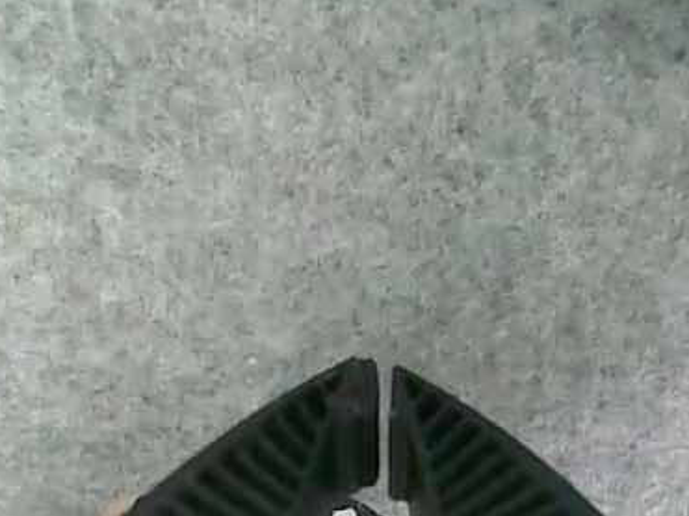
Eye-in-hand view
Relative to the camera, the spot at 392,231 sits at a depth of 22.3 centimeters.
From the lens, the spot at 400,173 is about 21.7 centimeters away.
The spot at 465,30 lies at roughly 20.2 centimeters from the camera.
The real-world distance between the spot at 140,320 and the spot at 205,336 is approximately 1.8 centimeters.
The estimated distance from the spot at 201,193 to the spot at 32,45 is 5.3 centimeters.
